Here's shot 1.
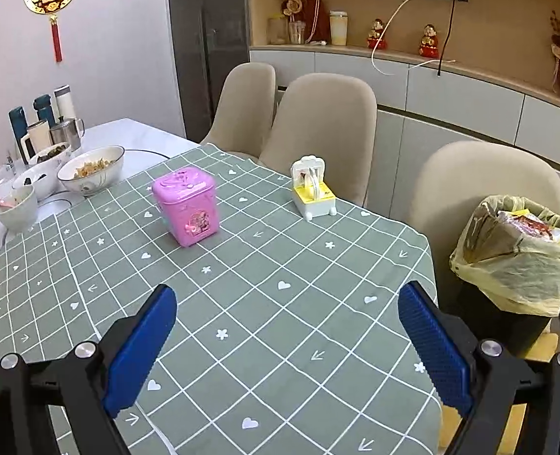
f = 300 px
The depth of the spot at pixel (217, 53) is 151.5 centimeters.
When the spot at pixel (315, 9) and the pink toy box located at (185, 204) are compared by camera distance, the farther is the spot at pixel (315, 9).
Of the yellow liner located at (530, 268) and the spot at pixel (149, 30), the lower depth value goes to the yellow liner located at (530, 268).
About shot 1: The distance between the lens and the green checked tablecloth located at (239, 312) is 34.2 centimeters.
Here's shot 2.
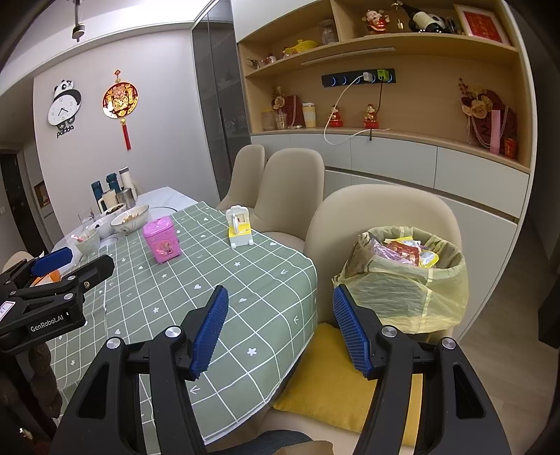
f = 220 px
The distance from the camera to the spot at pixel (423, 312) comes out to 23.8 centimeters.
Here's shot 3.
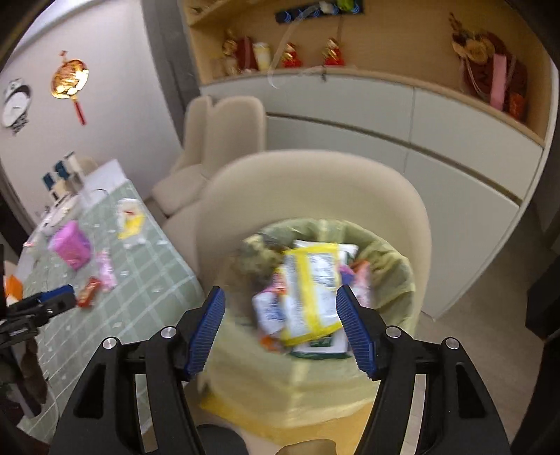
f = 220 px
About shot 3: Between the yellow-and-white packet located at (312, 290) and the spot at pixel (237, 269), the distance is 9.2 centimeters.
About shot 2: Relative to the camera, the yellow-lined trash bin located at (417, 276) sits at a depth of 25.1 centimeters.
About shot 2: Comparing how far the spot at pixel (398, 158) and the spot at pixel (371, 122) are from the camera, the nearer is the spot at pixel (398, 158).
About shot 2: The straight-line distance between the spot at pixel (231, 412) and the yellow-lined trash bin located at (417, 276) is 30.1 centimeters.
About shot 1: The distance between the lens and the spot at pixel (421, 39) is 98.5 centimeters.
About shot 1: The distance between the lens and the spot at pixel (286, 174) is 116.0 centimeters.
